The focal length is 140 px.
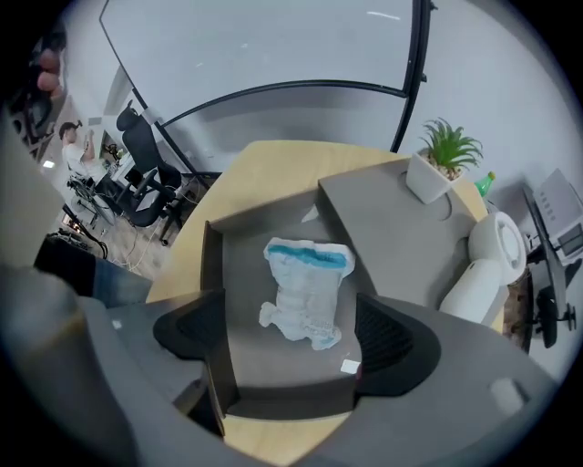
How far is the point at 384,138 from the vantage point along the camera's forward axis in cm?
55.2

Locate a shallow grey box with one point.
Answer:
(239, 239)

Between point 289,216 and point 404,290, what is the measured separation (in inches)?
5.99

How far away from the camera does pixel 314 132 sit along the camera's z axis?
685 mm

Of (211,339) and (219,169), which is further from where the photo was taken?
(219,169)

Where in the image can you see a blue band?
(308, 256)

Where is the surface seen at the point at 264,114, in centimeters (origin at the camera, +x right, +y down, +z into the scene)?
(-15.6, -68.3, 66.1)

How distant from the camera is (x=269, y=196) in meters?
0.23

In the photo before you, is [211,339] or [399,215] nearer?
[211,339]

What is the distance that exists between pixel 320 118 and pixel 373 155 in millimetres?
553

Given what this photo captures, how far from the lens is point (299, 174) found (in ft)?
0.79

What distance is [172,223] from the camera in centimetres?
144.4

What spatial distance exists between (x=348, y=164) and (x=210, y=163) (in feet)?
4.85

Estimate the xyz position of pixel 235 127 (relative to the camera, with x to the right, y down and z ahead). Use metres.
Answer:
(-0.387, -0.719, 0.787)

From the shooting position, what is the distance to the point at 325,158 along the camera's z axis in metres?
0.26

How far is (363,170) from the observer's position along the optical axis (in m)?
0.16

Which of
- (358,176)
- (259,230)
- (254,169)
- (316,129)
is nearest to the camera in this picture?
(358,176)

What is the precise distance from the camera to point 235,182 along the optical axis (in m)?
0.25

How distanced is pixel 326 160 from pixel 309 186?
0.08 m
